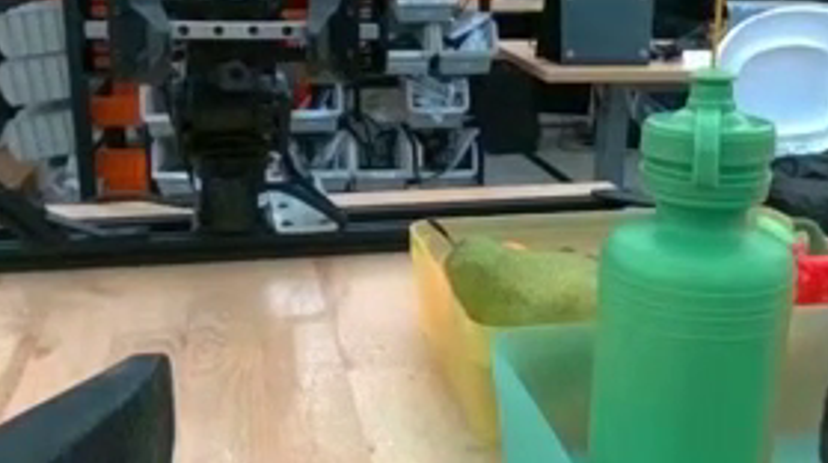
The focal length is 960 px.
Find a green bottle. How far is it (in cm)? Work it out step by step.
Location: (695, 265)
Endpoints: (600, 310), (784, 321)
Apparent span = √((784 - 600)² + (321 - 310)²) = 184 px
True span ≈ 6.5 cm
Depth = focal length · true span / apparent span = 960 · 6.5 / 184 = 33.9 cm
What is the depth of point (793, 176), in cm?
214.1
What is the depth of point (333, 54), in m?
0.560
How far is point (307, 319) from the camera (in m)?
0.643
